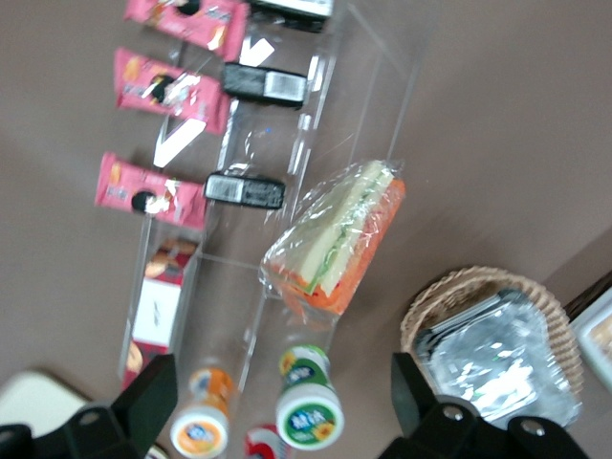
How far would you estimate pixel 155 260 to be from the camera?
0.394 metres

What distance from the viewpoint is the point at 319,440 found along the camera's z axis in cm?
31.1

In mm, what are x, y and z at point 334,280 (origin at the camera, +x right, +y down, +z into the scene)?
(16, 35, 254)

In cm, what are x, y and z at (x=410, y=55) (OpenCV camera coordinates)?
(12.3, -21.4, 45.0)

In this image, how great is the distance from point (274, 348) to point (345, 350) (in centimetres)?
10.7

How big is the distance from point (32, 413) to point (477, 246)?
70.3 centimetres

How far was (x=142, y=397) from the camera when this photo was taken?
11.1 cm

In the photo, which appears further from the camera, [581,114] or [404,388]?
[581,114]

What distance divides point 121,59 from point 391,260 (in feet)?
1.330

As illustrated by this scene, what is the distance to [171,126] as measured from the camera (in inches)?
17.89

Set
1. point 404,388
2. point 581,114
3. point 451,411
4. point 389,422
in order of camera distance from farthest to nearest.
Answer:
1. point 389,422
2. point 581,114
3. point 404,388
4. point 451,411

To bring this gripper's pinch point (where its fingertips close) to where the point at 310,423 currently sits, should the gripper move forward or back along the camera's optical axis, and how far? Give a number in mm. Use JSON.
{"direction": "forward", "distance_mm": 150}

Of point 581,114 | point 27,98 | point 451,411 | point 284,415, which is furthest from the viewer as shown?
point 581,114

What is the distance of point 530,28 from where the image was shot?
44.8 cm

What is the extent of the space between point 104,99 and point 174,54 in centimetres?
10.2

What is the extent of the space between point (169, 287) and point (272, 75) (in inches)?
9.45

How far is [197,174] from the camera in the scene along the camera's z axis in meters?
0.471

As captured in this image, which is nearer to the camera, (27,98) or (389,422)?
(27,98)

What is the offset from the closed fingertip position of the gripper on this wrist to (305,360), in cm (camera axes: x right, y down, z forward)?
(0.5, 7.2, 19.7)

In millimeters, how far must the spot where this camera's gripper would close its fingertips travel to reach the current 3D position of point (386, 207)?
184

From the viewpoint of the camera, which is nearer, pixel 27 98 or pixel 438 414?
pixel 438 414

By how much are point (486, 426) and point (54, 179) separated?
0.535 meters

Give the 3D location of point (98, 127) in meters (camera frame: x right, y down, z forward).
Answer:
(-0.261, -0.126, 0.450)

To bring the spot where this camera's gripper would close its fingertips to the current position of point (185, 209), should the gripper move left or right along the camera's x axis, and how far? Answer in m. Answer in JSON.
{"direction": "left", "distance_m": 0.132}

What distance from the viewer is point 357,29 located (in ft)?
1.434

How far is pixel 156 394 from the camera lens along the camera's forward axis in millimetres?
121

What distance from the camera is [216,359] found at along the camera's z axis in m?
0.534
